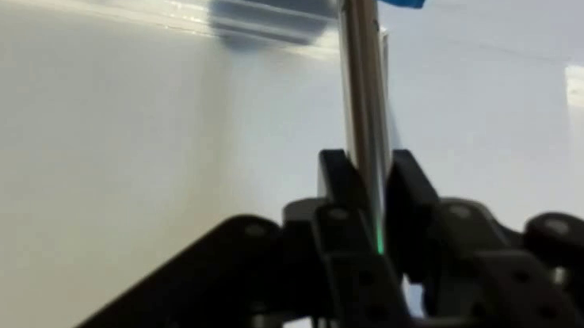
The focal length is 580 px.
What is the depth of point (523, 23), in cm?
29.9
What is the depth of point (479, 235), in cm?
11.8
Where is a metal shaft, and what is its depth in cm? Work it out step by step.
Pixel: (368, 150)
Endpoints: (340, 47), (380, 45)
Span in pixels = sqrt((380 - 340)**2 + (47 - 45)**2) = 40 px
Real span ~ 1.1 cm
Distance = focal length * real span / span in pixels = 580 * 1.1 / 40 = 15.9 cm
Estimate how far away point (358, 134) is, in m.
0.162
